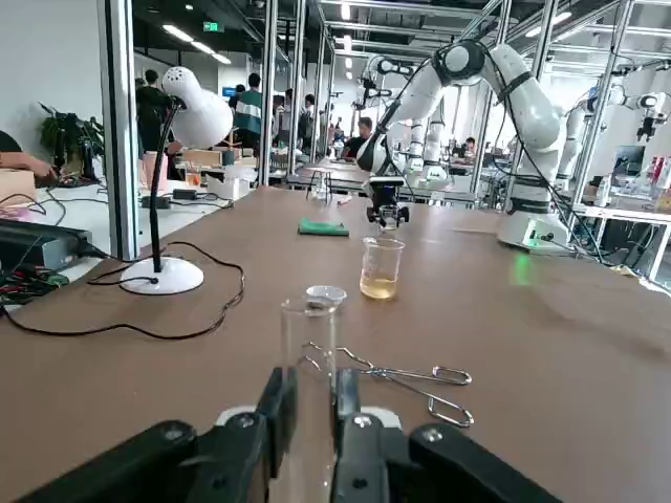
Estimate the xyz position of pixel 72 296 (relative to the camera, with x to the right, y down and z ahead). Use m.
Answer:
(-0.414, 0.061, 0.632)

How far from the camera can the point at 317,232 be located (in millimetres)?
1169

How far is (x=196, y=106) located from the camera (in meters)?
0.679

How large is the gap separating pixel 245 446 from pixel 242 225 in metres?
1.118

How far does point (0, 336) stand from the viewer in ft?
1.650

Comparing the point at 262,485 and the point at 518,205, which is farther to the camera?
the point at 518,205

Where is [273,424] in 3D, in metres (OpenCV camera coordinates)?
(-0.018, 0.048, 0.117)

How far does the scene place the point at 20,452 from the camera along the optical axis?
34.0 cm

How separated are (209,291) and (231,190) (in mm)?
1004

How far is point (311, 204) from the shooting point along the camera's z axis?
64.62 inches

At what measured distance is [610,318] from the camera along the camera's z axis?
29.79 inches

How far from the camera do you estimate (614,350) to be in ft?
2.061

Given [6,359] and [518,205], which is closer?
[6,359]

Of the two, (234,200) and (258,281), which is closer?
(258,281)

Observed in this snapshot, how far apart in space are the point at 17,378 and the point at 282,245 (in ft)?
2.120

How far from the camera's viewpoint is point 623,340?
2.196 feet

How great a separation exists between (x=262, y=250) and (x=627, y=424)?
0.746 meters
